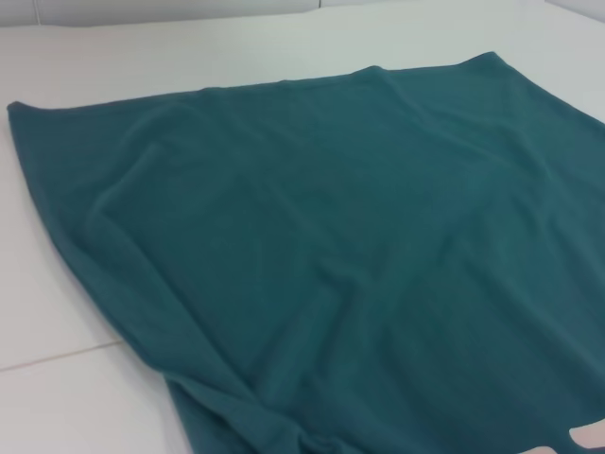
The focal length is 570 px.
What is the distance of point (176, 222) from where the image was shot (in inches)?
15.51

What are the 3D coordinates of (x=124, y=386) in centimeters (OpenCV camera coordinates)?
(-8.5, 7.7, 28.7)

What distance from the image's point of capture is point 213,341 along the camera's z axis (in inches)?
12.08

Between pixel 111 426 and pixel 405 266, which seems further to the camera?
pixel 405 266

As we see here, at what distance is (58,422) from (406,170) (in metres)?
0.315

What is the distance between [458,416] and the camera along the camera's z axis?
0.906 feet

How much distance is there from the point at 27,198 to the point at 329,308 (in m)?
0.239

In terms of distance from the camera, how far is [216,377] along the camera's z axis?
286 mm

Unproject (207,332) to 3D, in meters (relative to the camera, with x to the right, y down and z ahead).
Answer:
(-0.048, 0.055, 0.313)

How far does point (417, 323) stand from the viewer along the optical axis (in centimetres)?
32.6

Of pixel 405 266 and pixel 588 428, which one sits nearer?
pixel 588 428

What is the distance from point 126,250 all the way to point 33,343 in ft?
0.267

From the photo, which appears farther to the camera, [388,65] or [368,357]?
[388,65]

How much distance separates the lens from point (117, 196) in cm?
41.5

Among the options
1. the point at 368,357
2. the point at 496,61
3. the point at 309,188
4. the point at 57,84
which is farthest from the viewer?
the point at 496,61

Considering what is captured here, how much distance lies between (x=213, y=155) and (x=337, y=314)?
0.204 metres

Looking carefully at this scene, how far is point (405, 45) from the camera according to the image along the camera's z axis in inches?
29.25

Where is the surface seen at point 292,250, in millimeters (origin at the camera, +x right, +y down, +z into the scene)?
(-3, 12, 376)

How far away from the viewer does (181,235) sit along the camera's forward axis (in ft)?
1.258

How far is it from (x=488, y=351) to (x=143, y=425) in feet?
0.593

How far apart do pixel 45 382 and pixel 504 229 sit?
0.998 ft

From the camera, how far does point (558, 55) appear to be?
0.735m

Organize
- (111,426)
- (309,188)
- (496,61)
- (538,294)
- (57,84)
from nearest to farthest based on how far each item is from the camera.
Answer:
1. (111,426)
2. (538,294)
3. (309,188)
4. (57,84)
5. (496,61)
